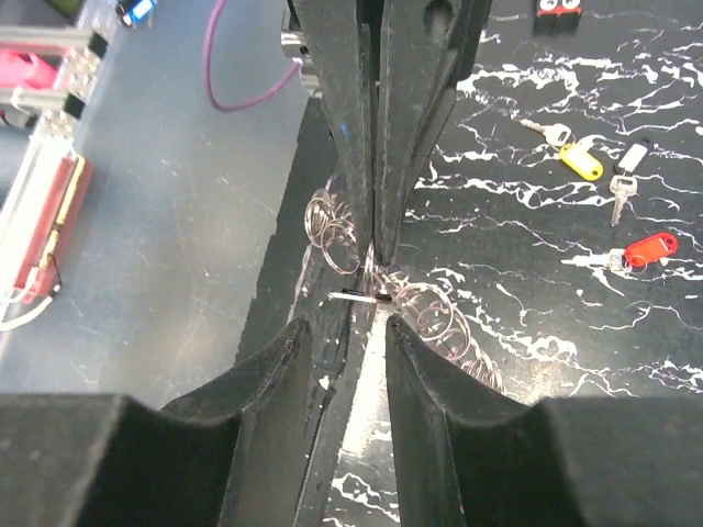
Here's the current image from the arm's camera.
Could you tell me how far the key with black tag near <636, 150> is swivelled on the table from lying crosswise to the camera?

~49°

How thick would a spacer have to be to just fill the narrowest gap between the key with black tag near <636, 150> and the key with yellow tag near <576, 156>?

~1cm

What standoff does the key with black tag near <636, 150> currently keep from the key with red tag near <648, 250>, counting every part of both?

~7cm

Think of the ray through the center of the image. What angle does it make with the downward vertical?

~20°

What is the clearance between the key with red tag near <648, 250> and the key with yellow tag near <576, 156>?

~8cm

